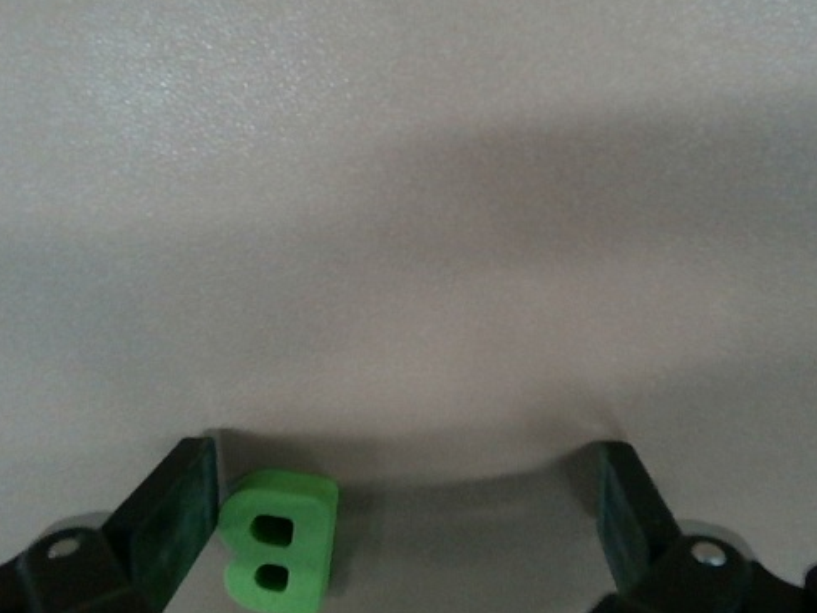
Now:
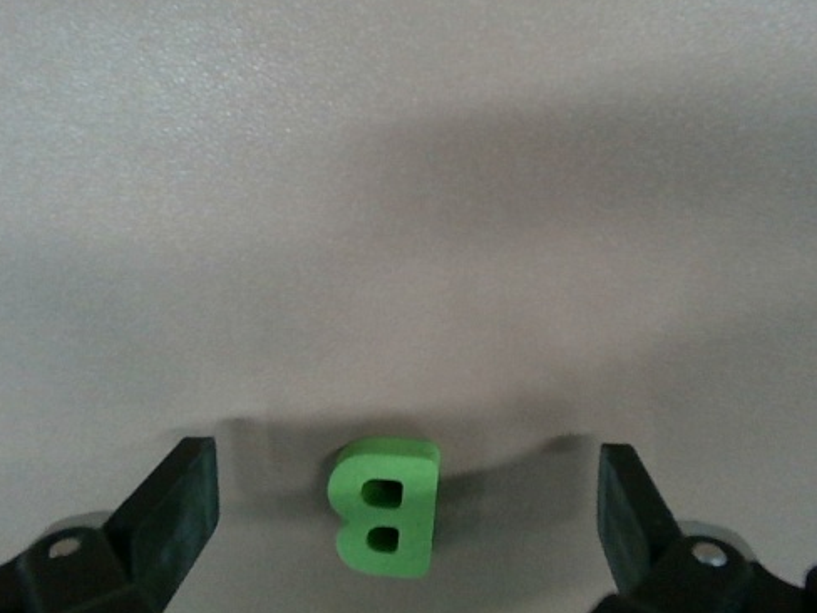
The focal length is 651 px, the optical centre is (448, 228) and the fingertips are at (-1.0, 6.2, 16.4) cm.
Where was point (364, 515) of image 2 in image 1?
[252, 551]
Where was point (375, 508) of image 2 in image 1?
[265, 545]
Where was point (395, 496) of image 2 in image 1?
[286, 534]
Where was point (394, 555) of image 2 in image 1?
[282, 594]
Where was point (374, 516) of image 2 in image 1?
[263, 553]
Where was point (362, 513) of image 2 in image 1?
[251, 549]
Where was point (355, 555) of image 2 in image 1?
[243, 591]
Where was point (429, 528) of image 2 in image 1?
[322, 568]
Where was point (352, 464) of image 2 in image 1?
[242, 498]
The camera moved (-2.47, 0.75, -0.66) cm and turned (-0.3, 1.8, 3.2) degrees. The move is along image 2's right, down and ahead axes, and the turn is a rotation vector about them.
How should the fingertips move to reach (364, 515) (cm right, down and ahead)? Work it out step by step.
In image 1: (252, 551)
Lens distortion: small
With the camera's turn undone = (252, 551) rotated by (0.3, -1.8, -3.2) degrees = (248, 561)
Disparity in x = 248 − 364 = -116 px
Pixels from centre = 248 − 448 = -200 px
Depth = (focal length × move right − pixels from centre × move ahead) / disparity = (651 × (-2.47) − (-200) × (-0.66)) / (-116) = (-1607.97 − 132) / (-116) = -1739.97 / (-116) = 15.0 cm
Right of the camera = (x − centre x) × depth / focal length = (364 − 448) × 15.0 / 651 = -1.9 cm
Down from the camera = (y − centre y) × depth / focal length = (515 − 228) × 15.0 / 651 = 6.6 cm
Offset = (right, down, depth) − fingertips = (-1.9, 6.6, 15.0) − (-1.0, 6.2, 16.4) = (-0.9, 0.4, -1.4) cm
Would the fingertips close on that exact spot? yes
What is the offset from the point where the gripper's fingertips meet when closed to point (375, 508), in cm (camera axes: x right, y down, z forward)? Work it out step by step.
In image 1: (265, 545)
Lens distortion: small
With the camera's turn undone = (265, 545) rotated by (0.3, -1.8, -3.2) degrees = (261, 554)
Disparity in x = 261 − 375 = -114 px
Pixels from centre = 261 − 448 = -187 px
Depth = (focal length × move right − pixels from centre × move ahead) / disparity = (651 × (-2.47) − (-187) × (-0.66)) / (-114) = (-1607.97 − 123.42) / (-114) = -1731.39 / (-114) = 15.2 cm
Right of the camera = (x − centre x) × depth / focal length = (375 − 448) × 15.2 / 651 = -1.7 cm
Down from the camera = (y − centre y) × depth / focal length = (508 − 228) × 15.2 / 651 = 6.5 cm
Offset = (right, down, depth) − fingertips = (-1.7, 6.5, 15.2) − (-1.0, 6.2, 16.4) = (-0.7, 0.3, -1.2) cm
Would the fingertips close on that exact spot? yes
